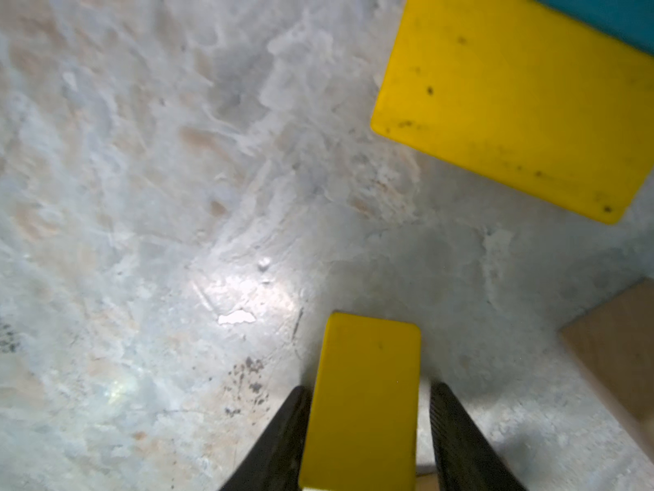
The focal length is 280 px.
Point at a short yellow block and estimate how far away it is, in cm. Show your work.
Pixel: (360, 444)
Edges: (312, 400), (416, 409)
Size in the image = √((416 - 312)² + (409 - 400)²) = 104 px
Real size ≈ 2.9 cm
Distance = focal length · real size / size in the image = 280 · 2.9 / 104 = 7.8 cm
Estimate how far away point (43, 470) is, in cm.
10.9
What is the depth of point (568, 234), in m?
0.078
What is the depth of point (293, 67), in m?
0.066
